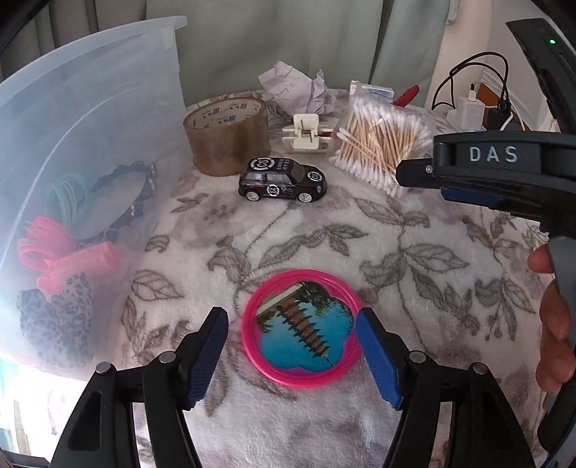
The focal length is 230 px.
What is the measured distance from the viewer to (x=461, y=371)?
0.058 meters

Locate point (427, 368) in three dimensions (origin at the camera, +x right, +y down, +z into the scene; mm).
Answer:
(49, 46, 61)

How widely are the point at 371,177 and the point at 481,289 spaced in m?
0.132

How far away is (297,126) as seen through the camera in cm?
19.7

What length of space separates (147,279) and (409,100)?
0.270 metres

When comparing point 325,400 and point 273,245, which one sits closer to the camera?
point 325,400

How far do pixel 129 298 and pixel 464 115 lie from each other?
18.41 inches

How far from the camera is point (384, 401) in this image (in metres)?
0.094

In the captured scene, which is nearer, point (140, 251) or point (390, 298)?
point (390, 298)

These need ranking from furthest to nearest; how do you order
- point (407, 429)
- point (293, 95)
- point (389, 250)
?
point (293, 95)
point (389, 250)
point (407, 429)

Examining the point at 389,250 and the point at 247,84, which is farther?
the point at 247,84

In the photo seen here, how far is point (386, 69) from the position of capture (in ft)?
0.975

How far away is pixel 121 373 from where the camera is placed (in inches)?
2.40

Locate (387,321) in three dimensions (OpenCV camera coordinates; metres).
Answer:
(0.060, 0.052, 0.123)

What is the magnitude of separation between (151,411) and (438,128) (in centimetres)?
44.1

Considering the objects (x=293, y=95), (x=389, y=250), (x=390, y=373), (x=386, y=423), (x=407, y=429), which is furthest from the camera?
(x=293, y=95)

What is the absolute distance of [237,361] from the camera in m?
0.113

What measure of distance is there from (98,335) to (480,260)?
289 millimetres

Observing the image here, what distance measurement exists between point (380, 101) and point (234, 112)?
161mm

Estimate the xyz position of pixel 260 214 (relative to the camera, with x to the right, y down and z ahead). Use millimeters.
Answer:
(-21, -16, 181)

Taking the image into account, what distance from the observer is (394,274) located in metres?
0.143

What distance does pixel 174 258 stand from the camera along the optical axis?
0.158 meters

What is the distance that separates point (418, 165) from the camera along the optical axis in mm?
122
